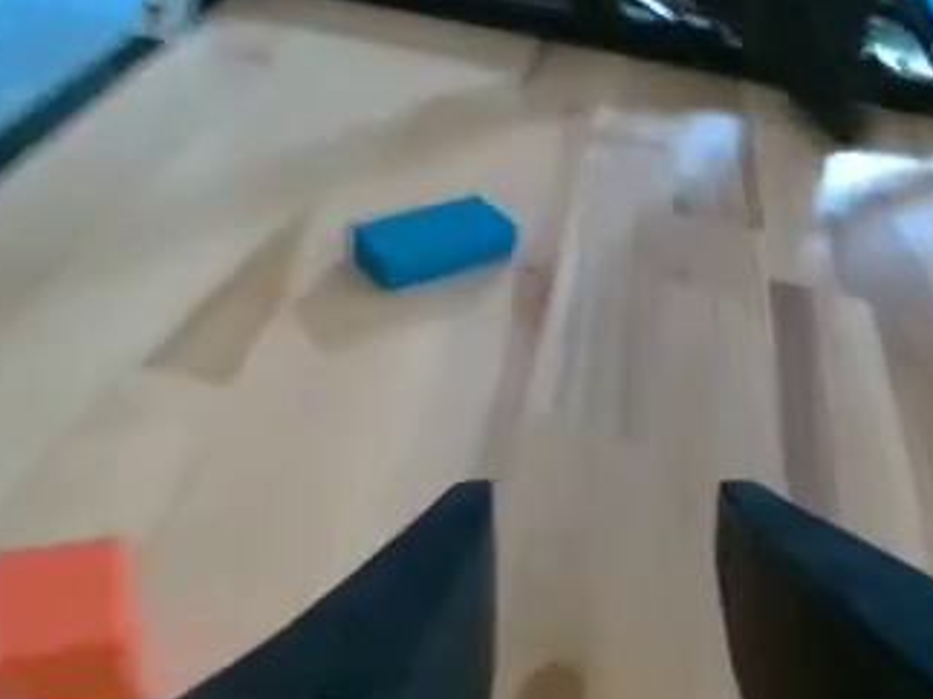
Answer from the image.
> If you subtract the horizontal image position of the red block seen at <53, 622> from that of the blue block seen at <431, 244>, measured from the left edge, is the result positive?
yes
> If this were one lens of a stereo pair, which would show the smaller disparity between left and right images: the red block seen at <53, 622> or the blue block seen at <431, 244>?
the blue block
> If a scanner moves across this frame left to right, which of the red block seen at <53, 622> or the blue block seen at <431, 244> gets scanned earlier?
the red block
> If the camera focused exactly on the red block seen at <53, 622>, would the blue block seen at <431, 244> be blurred because it lies behind the focus or in front of the focus?
behind the focus
> Using top-left origin pixel coordinates, which of the blue block seen at <431, 244> or the red block seen at <53, 622> has the maximum vertical coordinate?
the red block
